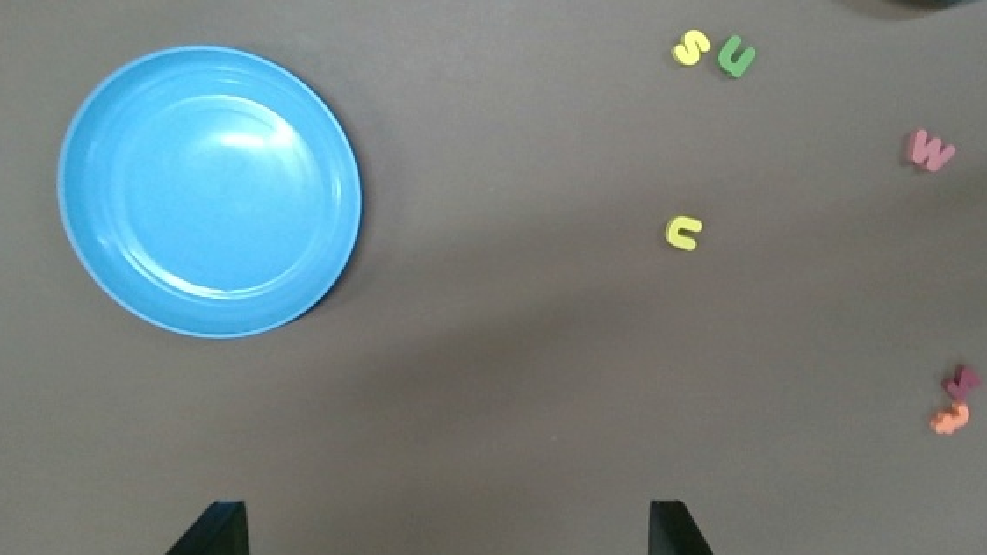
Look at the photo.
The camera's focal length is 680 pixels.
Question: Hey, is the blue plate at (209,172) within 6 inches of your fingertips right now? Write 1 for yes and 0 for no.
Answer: 0

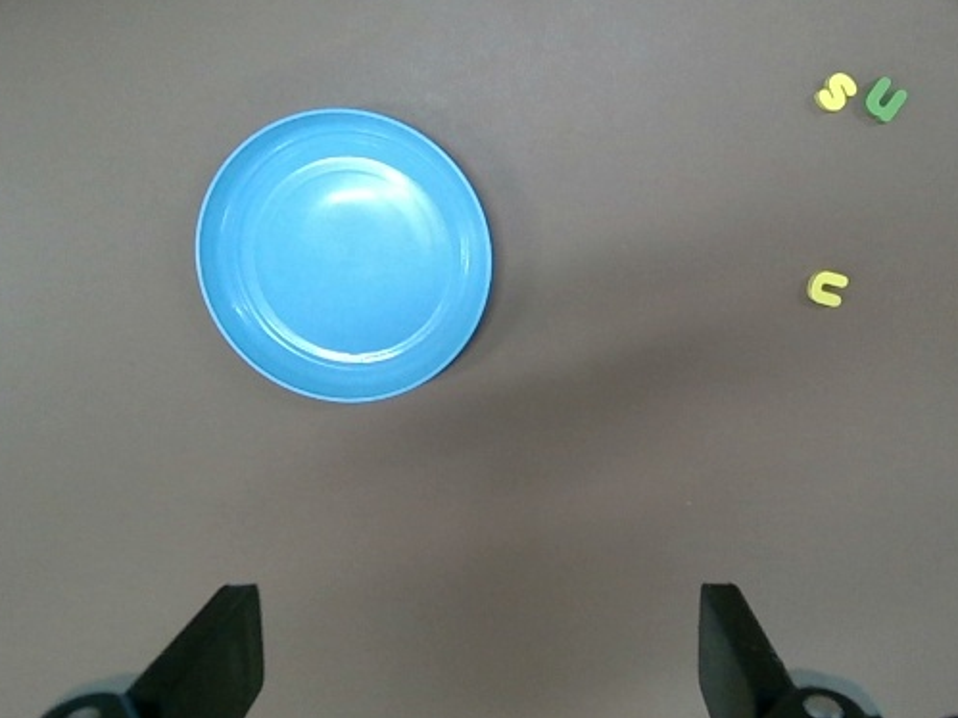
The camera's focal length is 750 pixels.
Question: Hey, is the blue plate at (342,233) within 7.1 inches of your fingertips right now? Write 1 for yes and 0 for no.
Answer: 0

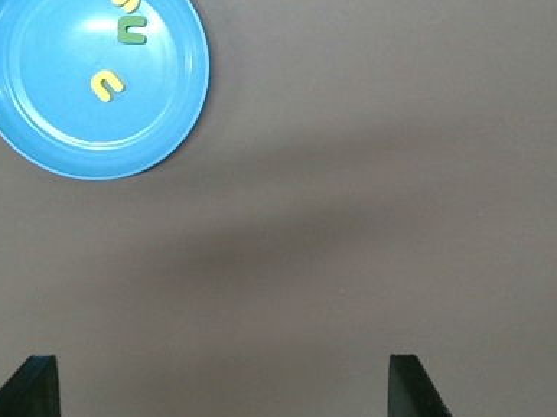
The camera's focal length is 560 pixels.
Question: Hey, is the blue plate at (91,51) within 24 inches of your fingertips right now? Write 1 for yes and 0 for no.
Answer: 1

